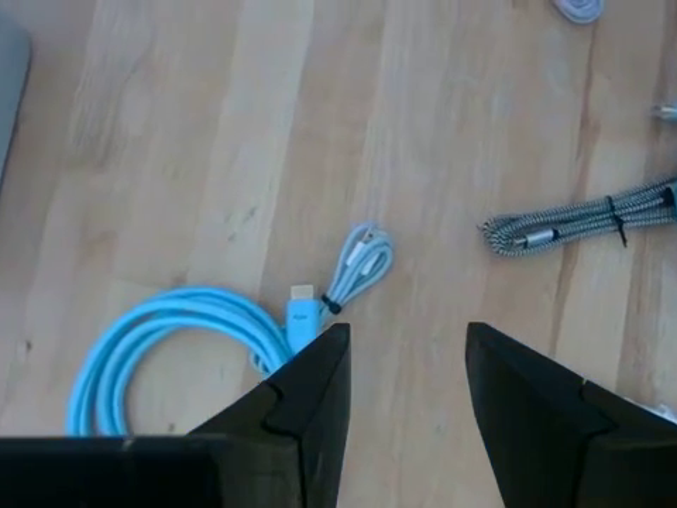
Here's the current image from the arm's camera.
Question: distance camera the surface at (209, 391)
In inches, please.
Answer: 11.3 in or so.

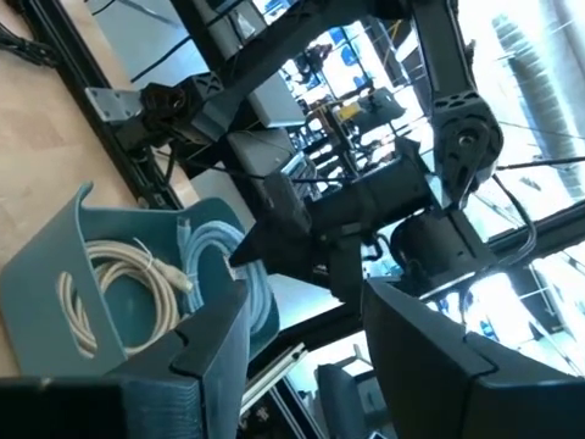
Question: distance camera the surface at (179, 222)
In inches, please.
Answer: 17.9 in or so.

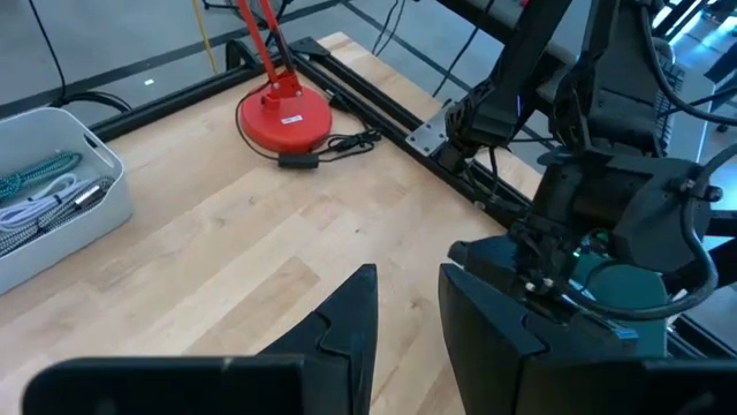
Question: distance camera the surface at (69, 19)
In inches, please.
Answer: 74.3 in or so.

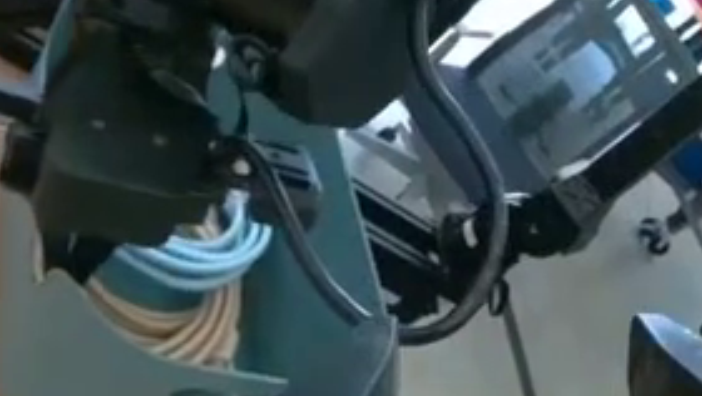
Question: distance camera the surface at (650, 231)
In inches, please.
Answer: 162.9 in or so.

